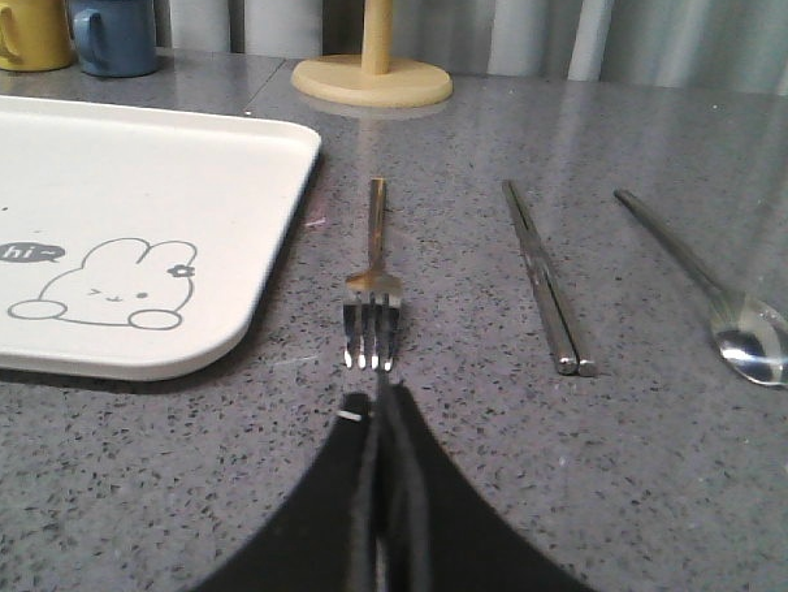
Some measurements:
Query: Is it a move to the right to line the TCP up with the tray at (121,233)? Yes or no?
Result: no
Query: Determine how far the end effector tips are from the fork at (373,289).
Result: Around 0.165 metres to the fork at (373,289).
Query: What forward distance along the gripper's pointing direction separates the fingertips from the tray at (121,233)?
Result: The tray at (121,233): 0.197 metres.
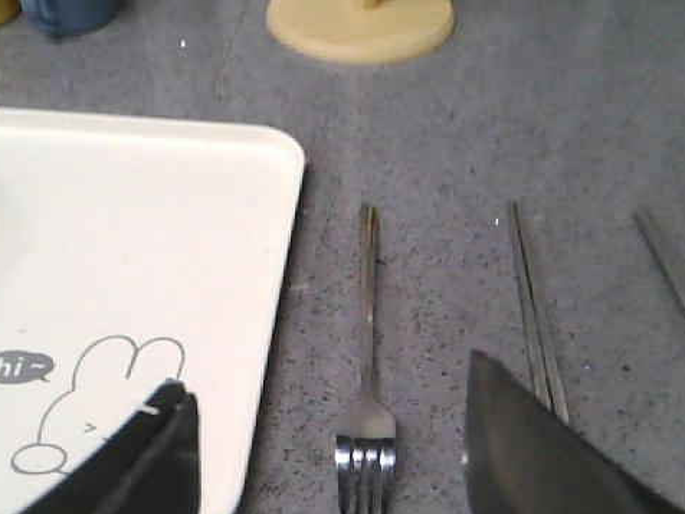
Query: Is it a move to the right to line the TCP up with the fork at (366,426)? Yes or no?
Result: yes
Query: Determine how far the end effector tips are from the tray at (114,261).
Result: Around 0.274 metres to the tray at (114,261).
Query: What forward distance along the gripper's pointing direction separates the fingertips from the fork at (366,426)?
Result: The fork at (366,426): 0.151 metres.
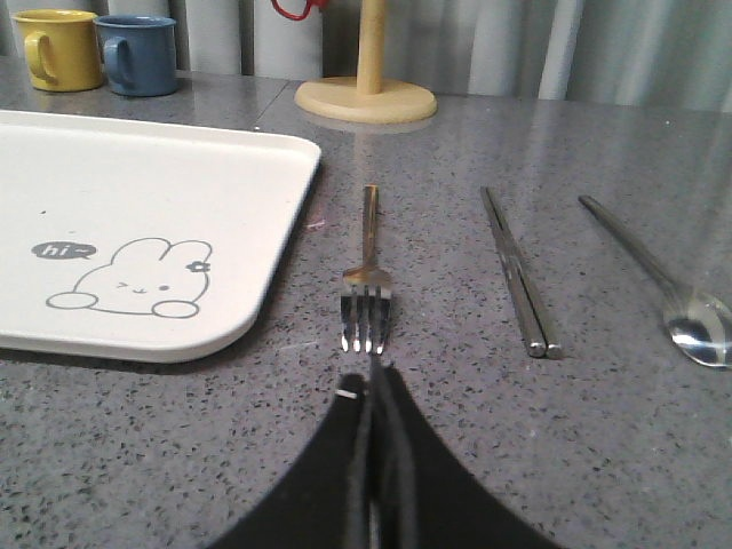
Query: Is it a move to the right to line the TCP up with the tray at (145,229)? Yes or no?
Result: no
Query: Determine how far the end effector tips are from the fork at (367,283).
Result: Around 0.165 metres to the fork at (367,283).
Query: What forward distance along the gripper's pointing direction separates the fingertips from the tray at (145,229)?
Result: The tray at (145,229): 0.203 metres.
